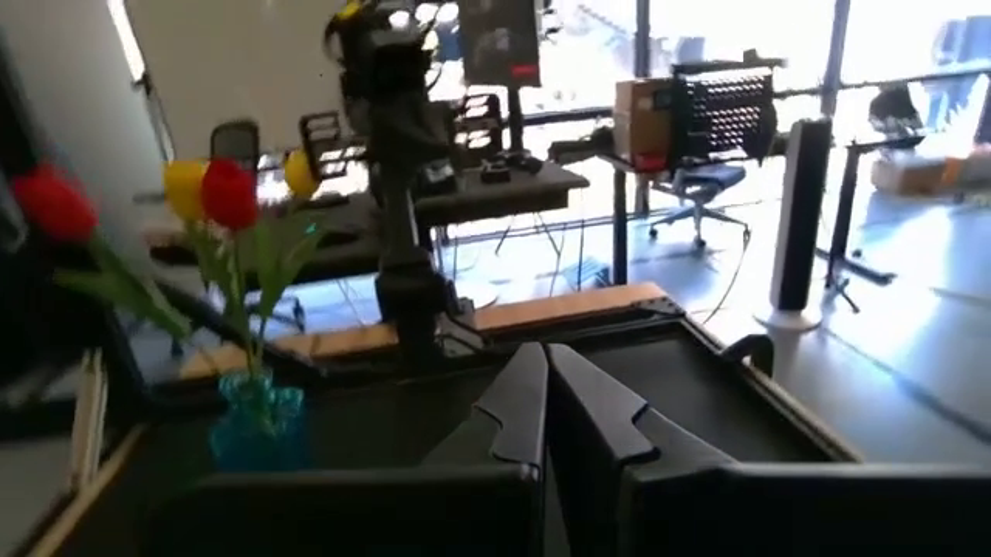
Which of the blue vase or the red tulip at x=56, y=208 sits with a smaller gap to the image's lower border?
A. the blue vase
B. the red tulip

A.

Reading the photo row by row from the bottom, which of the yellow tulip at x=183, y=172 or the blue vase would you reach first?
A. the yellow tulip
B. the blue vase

B.

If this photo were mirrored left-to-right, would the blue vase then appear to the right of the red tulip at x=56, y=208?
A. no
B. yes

A.

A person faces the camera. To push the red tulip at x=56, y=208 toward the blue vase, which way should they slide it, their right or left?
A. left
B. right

A.

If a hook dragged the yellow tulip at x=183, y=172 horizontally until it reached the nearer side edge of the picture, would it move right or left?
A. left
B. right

A.

